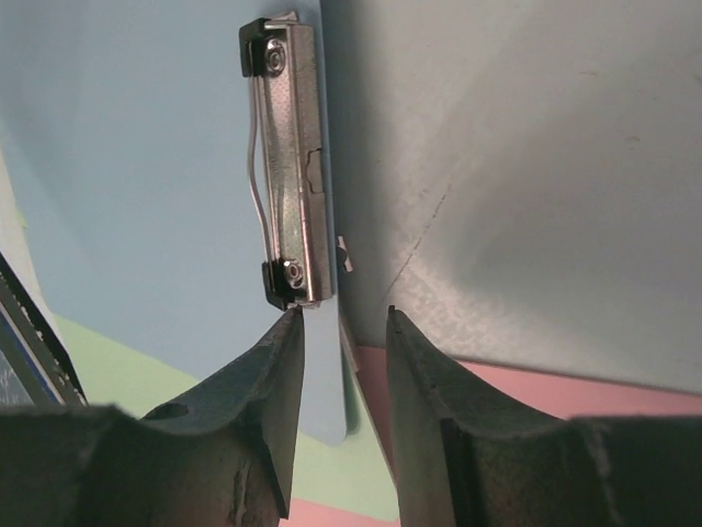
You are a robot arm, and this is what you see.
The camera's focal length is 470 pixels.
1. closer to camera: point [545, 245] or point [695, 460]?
Point [695, 460].
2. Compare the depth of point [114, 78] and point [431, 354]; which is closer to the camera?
Point [431, 354].
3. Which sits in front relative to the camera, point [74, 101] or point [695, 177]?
Point [695, 177].
